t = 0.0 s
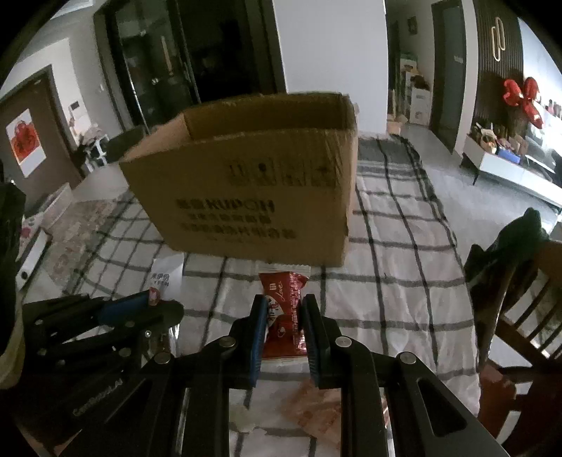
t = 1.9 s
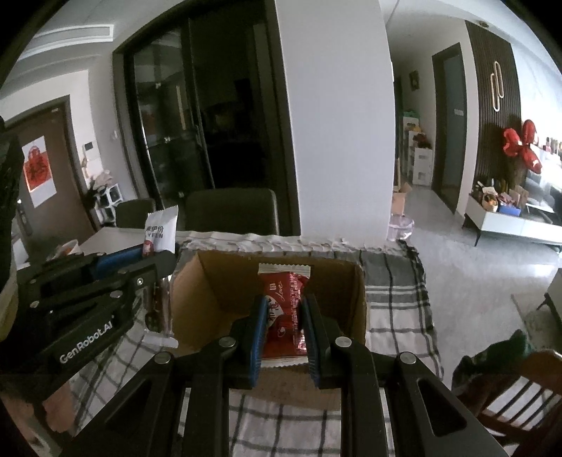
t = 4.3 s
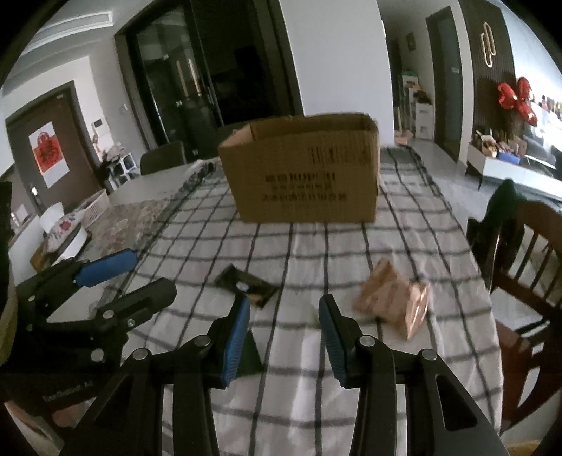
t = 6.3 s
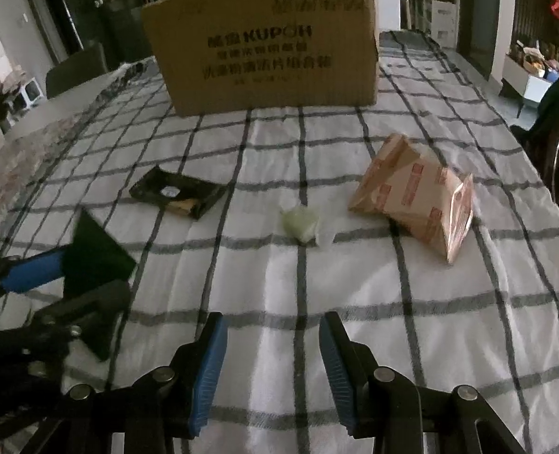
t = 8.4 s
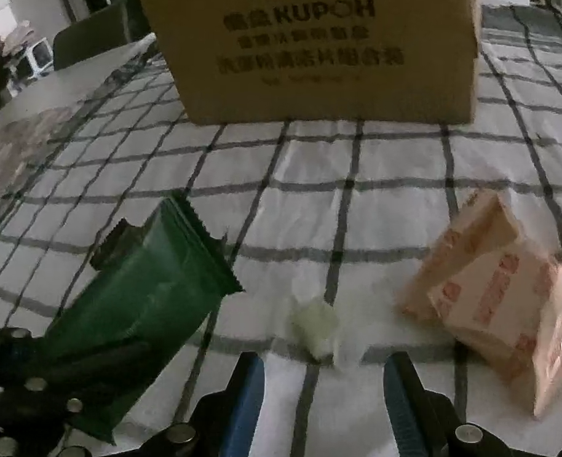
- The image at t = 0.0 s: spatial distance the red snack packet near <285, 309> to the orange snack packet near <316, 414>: 0.101 meters
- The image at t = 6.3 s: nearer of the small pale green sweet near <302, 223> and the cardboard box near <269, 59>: The small pale green sweet
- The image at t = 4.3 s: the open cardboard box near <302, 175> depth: 0.293 meters
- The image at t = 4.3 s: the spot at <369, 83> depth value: 0.986 meters
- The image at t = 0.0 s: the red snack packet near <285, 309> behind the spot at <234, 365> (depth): 0.047 meters
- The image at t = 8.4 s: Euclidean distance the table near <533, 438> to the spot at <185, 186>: 0.250 meters
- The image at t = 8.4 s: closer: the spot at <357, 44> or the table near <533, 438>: The table near <533, 438>
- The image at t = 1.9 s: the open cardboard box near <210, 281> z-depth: 0.332 meters
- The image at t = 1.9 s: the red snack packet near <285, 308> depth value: 0.117 meters
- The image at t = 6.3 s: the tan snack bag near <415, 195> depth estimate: 0.159 meters
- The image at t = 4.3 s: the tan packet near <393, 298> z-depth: 0.192 meters
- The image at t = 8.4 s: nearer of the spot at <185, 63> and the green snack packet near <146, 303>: The green snack packet near <146, 303>
